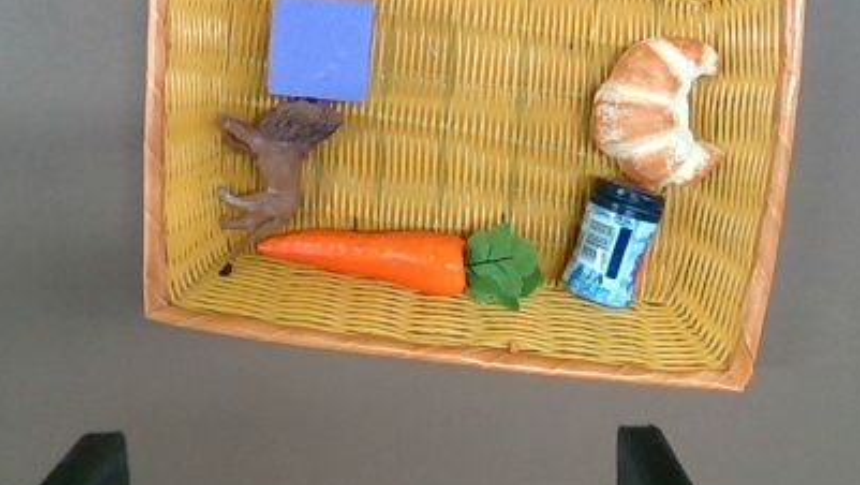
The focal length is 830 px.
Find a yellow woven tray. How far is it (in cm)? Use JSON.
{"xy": [509, 5], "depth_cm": 55.3}
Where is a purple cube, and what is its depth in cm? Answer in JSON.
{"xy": [320, 28], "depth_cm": 49.5}
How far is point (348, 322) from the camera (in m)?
0.531
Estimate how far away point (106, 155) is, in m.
0.568
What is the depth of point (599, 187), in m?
0.546
